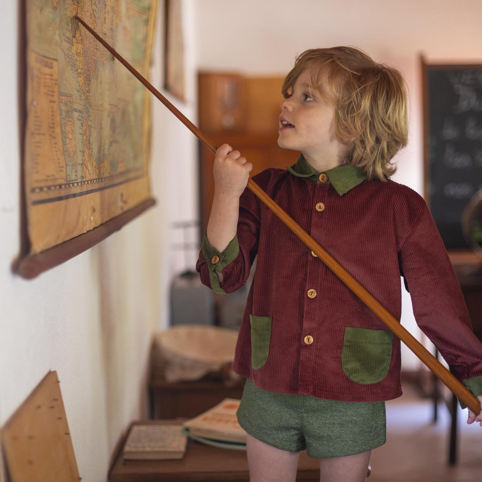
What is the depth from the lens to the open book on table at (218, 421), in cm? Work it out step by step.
Edge pixels: (185, 432), (245, 432)
Physical size across the view ~ 16.3 cm
Size in pixels = 245 - 185 = 60 px
Focal length ~ 590 px
Depth = focal length * physical size / size in pixels = 590 * 16.3 / 60 = 160.3 cm
